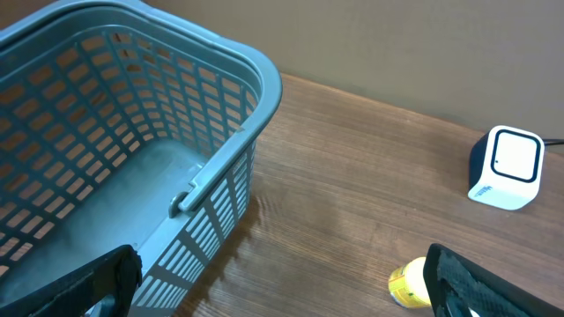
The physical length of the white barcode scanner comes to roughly 142 mm.
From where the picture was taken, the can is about 379 mm away.
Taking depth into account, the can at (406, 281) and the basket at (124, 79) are 485 mm apart.
